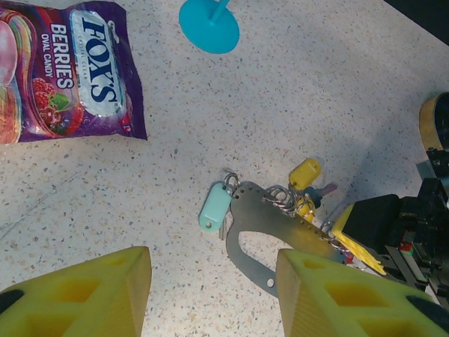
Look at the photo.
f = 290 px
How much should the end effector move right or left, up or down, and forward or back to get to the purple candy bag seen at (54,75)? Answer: 12.4 centimetres left / 2.8 centimetres up / 15.8 centimetres forward
